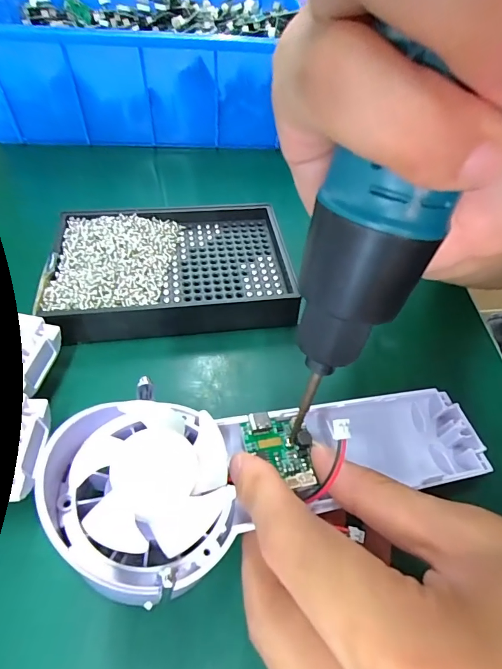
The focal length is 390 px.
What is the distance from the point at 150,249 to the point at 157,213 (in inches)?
1.24

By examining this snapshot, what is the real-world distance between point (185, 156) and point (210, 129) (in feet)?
0.113

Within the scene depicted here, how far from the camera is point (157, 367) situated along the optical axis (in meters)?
0.205

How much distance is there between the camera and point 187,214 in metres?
0.258

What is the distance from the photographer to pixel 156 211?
25.3cm

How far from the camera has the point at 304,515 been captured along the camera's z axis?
10.6cm

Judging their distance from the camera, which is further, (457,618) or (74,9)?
(74,9)

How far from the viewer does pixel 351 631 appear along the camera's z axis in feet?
0.264

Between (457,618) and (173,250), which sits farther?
(173,250)

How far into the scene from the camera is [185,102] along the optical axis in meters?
0.321

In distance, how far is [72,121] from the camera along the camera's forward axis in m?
0.322

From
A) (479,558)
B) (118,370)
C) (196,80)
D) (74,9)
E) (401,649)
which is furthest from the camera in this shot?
(74,9)

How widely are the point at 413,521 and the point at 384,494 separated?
0.040 feet

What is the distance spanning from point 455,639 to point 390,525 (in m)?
0.050

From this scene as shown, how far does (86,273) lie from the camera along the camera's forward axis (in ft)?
0.705

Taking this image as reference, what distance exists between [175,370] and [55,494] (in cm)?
8.7

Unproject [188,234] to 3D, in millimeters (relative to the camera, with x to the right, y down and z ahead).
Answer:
(-41, -65, 254)

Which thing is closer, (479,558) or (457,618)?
(457,618)

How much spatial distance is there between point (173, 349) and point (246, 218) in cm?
10.9

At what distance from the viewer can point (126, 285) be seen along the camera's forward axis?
215 mm

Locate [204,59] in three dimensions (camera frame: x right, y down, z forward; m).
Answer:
(-0.034, -0.205, 0.291)

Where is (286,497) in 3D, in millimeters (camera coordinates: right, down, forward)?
(10, 48, 115)

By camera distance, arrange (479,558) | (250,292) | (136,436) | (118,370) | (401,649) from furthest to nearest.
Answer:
1. (250,292)
2. (118,370)
3. (136,436)
4. (479,558)
5. (401,649)
